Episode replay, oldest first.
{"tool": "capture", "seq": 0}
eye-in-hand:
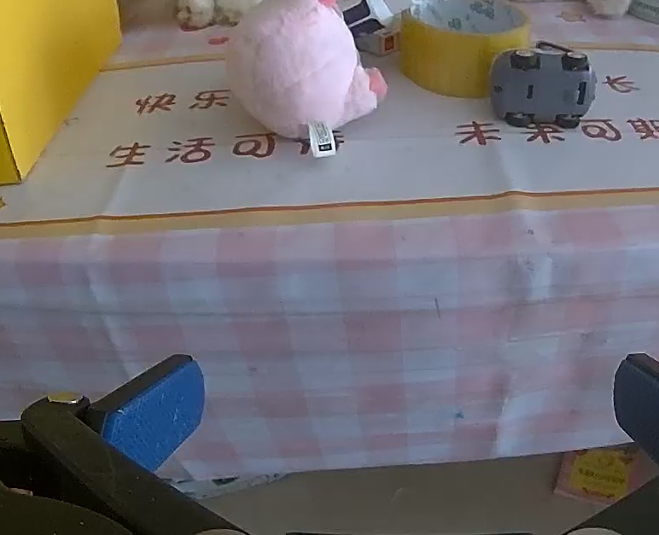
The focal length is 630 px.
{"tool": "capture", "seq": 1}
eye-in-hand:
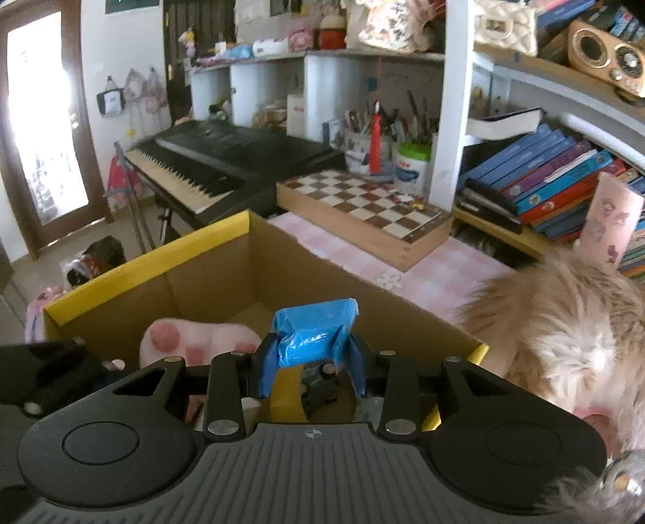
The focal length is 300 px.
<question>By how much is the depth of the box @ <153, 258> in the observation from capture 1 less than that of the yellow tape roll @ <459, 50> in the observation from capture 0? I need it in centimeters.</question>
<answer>13.1</answer>
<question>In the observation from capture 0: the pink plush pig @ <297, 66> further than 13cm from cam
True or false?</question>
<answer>True.</answer>
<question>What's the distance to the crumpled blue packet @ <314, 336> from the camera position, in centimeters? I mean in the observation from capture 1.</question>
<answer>13.3</answer>
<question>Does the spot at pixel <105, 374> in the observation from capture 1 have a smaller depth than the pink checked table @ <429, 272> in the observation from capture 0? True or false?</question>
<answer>True.</answer>
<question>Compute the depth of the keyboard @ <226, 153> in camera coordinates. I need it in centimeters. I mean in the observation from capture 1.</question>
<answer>73.6</answer>
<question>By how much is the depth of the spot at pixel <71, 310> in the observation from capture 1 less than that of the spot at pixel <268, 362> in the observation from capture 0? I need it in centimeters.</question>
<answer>12.9</answer>
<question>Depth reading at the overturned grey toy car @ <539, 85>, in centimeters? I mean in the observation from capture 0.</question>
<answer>33.1</answer>
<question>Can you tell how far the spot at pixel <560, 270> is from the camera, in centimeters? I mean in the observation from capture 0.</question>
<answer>27.1</answer>
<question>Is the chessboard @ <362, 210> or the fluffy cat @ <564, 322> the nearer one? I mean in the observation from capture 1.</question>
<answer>fluffy cat</answer>
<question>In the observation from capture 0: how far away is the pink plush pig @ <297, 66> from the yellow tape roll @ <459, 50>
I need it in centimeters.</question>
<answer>11.2</answer>
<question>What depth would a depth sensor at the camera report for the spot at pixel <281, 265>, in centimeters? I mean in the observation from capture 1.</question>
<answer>27.2</answer>
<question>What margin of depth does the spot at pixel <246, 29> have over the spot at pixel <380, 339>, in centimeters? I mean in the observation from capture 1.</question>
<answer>81.1</answer>
